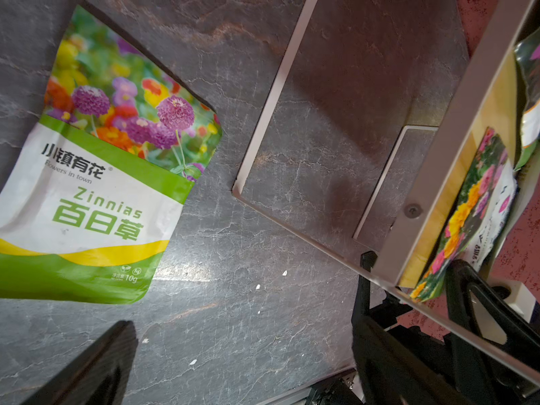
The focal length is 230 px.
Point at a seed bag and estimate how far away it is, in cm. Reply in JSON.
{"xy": [73, 237], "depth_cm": 16.6}
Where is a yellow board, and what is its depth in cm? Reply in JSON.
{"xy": [496, 115], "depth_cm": 12.1}
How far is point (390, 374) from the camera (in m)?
0.073
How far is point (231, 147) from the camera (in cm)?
22.3
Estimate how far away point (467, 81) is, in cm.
11.3
